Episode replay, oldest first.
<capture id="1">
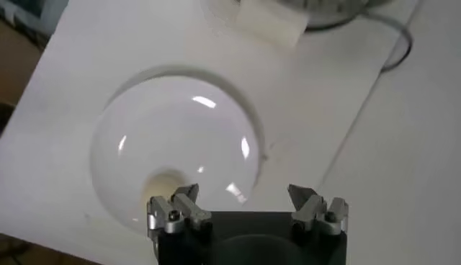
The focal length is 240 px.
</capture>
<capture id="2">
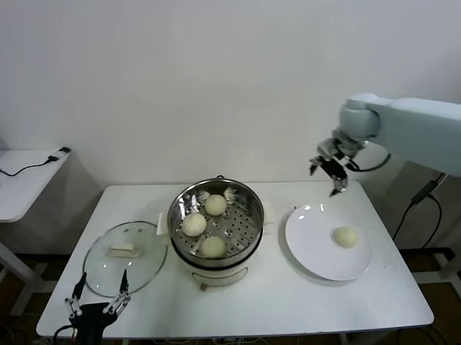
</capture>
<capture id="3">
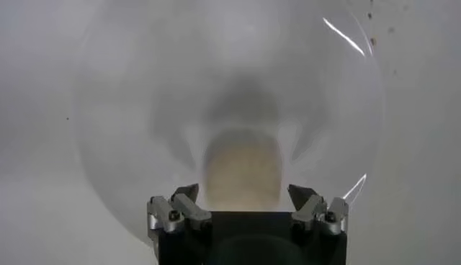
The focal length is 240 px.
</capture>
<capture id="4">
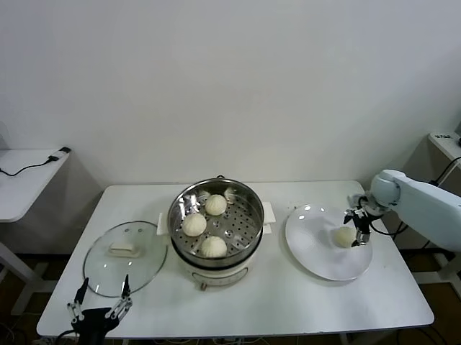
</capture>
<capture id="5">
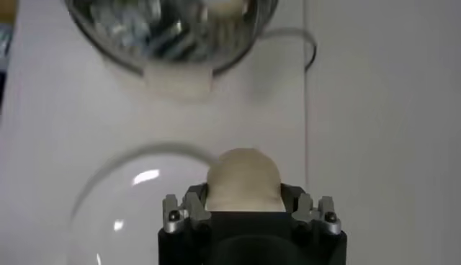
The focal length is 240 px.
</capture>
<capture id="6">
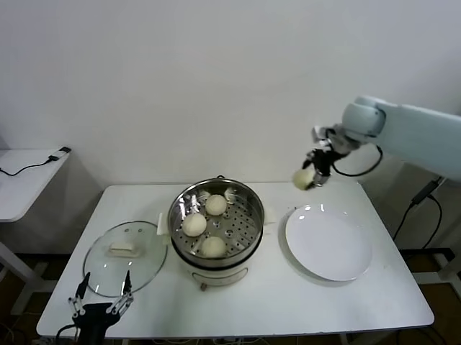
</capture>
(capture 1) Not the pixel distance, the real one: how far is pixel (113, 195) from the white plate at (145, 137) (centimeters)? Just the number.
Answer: 12.2
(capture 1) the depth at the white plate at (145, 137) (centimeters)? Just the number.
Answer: 43.7
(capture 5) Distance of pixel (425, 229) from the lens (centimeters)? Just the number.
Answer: 64.4
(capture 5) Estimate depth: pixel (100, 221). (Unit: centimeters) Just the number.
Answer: 42.2
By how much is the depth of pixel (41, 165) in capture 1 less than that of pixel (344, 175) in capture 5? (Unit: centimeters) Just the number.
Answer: 17.8
